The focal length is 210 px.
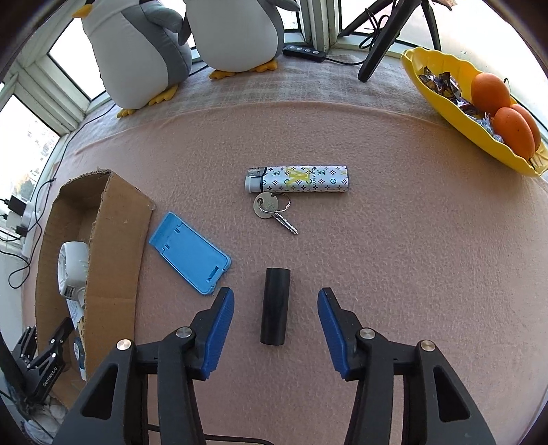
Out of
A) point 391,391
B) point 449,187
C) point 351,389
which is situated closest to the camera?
point 391,391

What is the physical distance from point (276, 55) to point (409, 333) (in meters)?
0.356

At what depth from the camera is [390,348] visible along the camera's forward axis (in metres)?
0.064

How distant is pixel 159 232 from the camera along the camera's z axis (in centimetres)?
17.1

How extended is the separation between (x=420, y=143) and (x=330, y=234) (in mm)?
140

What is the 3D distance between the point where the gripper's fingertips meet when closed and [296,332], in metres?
0.033

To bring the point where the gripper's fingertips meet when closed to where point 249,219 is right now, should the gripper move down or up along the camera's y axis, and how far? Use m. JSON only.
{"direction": "up", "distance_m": 0.051}

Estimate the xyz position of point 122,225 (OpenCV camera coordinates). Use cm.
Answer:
(-12.7, -1.1, 14.4)

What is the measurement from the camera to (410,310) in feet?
0.407

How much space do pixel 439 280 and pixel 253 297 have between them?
0.145 m

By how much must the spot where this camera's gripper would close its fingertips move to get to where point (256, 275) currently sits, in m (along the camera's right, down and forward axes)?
(-0.014, -0.009, 0.023)

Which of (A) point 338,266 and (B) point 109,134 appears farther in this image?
(B) point 109,134

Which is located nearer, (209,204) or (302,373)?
(302,373)

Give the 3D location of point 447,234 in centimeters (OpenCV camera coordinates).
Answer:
(14.2, -0.2, 13.2)

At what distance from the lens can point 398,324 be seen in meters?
0.123

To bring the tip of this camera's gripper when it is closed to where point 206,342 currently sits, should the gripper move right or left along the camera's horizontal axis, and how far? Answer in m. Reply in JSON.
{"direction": "left", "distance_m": 0.028}

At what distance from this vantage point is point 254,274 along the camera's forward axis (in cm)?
15.3

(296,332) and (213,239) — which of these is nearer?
(296,332)

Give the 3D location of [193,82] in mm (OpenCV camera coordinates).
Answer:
(-133, -254, 259)

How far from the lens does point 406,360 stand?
0.061 meters

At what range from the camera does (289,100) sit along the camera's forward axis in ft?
0.665

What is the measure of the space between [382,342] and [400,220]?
0.355 ft

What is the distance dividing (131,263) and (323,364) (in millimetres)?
176

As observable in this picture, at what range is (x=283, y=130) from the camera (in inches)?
7.34

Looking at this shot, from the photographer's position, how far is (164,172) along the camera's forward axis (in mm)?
200

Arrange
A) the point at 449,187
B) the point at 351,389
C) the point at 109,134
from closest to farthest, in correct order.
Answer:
1. the point at 351,389
2. the point at 449,187
3. the point at 109,134

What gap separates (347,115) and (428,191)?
109 mm
